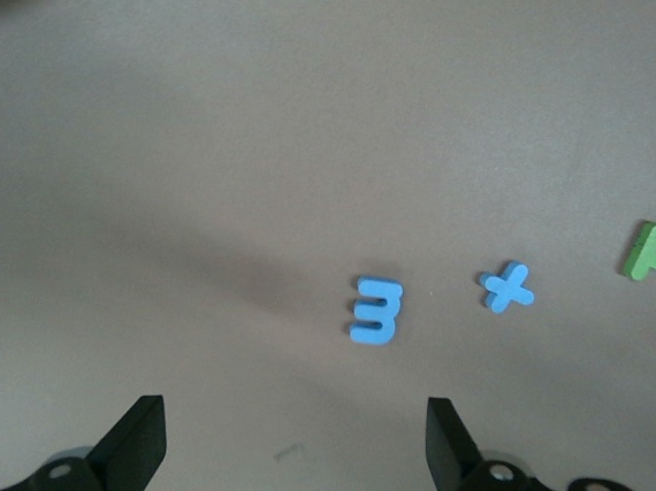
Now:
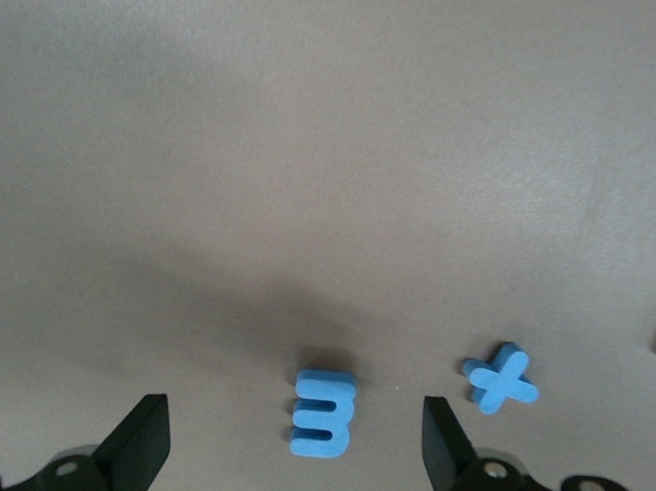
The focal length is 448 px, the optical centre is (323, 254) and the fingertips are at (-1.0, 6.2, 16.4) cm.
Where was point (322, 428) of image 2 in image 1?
[376, 320]
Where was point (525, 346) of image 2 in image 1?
[525, 263]
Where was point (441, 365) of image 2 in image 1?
[463, 276]
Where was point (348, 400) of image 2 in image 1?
[396, 298]
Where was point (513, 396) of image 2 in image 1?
[516, 299]
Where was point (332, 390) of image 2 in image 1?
[385, 289]
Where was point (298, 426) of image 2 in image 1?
[358, 318]
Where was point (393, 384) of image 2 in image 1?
[427, 290]
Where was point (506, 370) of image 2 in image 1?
[512, 279]
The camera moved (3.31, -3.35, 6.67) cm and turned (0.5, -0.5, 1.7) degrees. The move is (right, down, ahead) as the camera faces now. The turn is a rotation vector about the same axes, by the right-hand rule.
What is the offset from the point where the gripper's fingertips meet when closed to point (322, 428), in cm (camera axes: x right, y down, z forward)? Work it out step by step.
Match in image 1: (376, 320)
Lens distortion: small
Corrected for the turn = (376, 320) rotated by (-0.5, 0.5, -1.7) degrees = (382, 322)
Disparity in y = 322 - 428 = -106 px
Pixels from centre = 322 - 254 = 68 px
Depth = (focal length × move down - pixels from centre × move ahead) / disparity = (448 × (-3.35) - 68 × 6.67) / (-106) = (-1500.8 - 453.56) / (-106) = -1954.36 / (-106) = 18.4 cm
Right of the camera = (x - centre x) × depth / focal length = (322 - 323) × 18.4 / 448 = 0.0 cm
Down from the camera = (y - centre y) × depth / focal length = (428 - 254) × 18.4 / 448 = 7.1 cm
Offset = (right, down, depth) - fingertips = (0.0, 7.1, 18.4) - (-1.0, 6.2, 16.4) = (1.0, 0.9, 2.0) cm
Would closing now pinch that exact spot? no
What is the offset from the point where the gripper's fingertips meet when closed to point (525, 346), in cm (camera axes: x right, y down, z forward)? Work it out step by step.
Match in image 1: (525, 263)
Lens distortion: small
Corrected for the turn = (525, 263) rotated by (-0.5, 0.5, -1.7) degrees = (530, 261)
Disparity in y = 261 - 346 = -85 px
Pixels from centre = 261 - 254 = 7 px
Depth = (focal length × move down - pixels from centre × move ahead) / disparity = (448 × (-3.35) - 7 × 6.67) / (-85) = (-1500.8 - 46.69) / (-85) = -1547.49 / (-85) = 18.2 cm
Right of the camera = (x - centre x) × depth / focal length = (525 - 323) × 18.2 / 448 = 8.2 cm
Down from the camera = (y - centre y) × depth / focal length = (346 - 254) × 18.2 / 448 = 3.7 cm
Offset = (right, down, depth) - fingertips = (8.2, 3.7, 18.2) - (-1.0, 6.2, 16.4) = (9.2, -2.5, 1.8) cm
Would closing now pinch that exact spot? no
